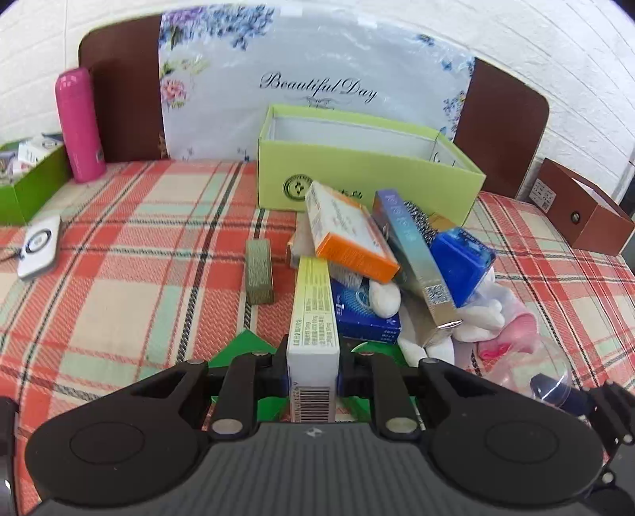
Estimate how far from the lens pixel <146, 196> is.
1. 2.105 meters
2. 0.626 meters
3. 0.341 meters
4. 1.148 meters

3

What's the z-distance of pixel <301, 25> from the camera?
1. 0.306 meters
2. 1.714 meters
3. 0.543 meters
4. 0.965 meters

1

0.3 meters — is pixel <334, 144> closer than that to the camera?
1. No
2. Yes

1

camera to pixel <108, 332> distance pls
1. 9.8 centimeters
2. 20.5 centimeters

2

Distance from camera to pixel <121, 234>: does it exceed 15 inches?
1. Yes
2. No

2

